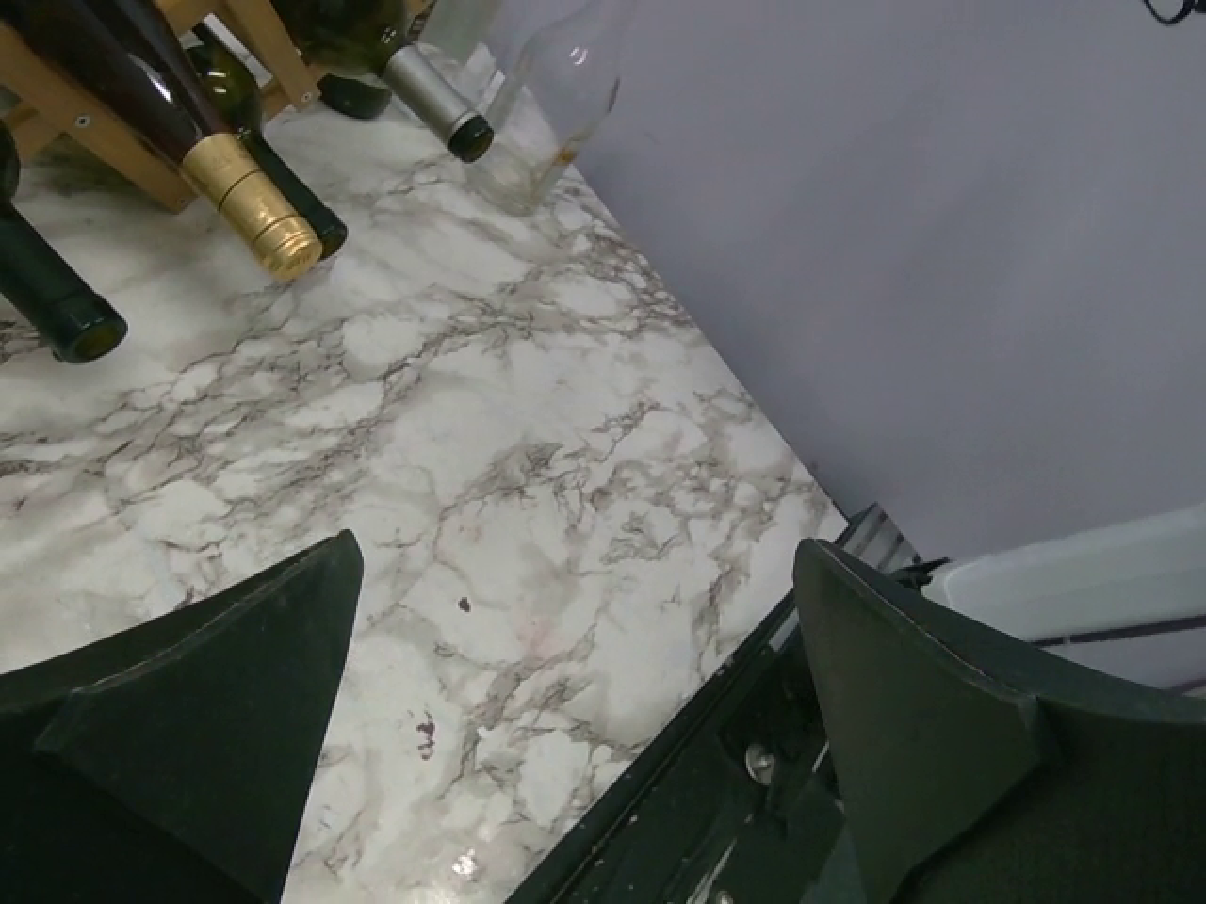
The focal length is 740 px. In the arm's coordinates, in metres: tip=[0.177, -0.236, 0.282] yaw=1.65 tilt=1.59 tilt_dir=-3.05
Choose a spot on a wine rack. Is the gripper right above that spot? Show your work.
Wine rack: pixel (51, 108)
Where the gripper would land: (230, 842)
Error right in the image ≈ -0.197 m
Error up in the image ≈ 0.274 m
Image right, in the arm's axes = (cos(yaw), sin(yaw)) = (cos(1.65), sin(1.65)) = (-0.079, 0.997)
Image up, in the arm's axes = (-sin(yaw), cos(yaw)) = (-0.997, -0.079)
Move = error right × image right + error up × image up = -0.197 × (-0.079, 0.997) + 0.274 × (-0.997, -0.079) = (-0.258, -0.218) m
Target = tip + move = (0.177, -0.236) + (-0.258, -0.218) = (-0.081, -0.454) m
Distance to move = √((-0.258)² + (-0.218)²) = 0.338 m
Lined up (within 0.02 m)? 0.338 ≥ 0.02, so no
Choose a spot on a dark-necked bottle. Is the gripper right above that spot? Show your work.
Dark-necked bottle: pixel (228, 80)
Where the gripper would land: (230, 842)
Error right in the image ≈ -0.145 m
Error up in the image ≈ 0.355 m
Image right, in the arm's axes = (cos(yaw), sin(yaw)) = (cos(1.65), sin(1.65)) = (-0.079, 0.997)
Image up, in the arm's axes = (-sin(yaw), cos(yaw)) = (-0.997, -0.079)
Move = error right × image right + error up × image up = -0.145 × (-0.079, 0.997) + 0.355 × (-0.997, -0.079) = (-0.342, -0.173) m
Target = tip + move = (0.177, -0.236) + (-0.342, -0.173) = (-0.165, -0.409) m
Distance to move = √((-0.342)² + (-0.173)²) = 0.383 m
Lined up (within 0.02 m)? 0.383 ≥ 0.02, so no
